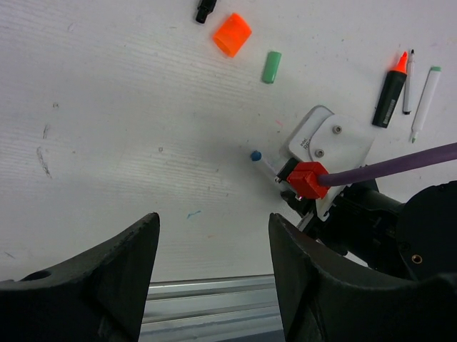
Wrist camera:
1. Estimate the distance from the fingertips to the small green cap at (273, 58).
20.6 cm.
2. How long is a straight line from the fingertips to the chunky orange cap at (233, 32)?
19.1 cm.
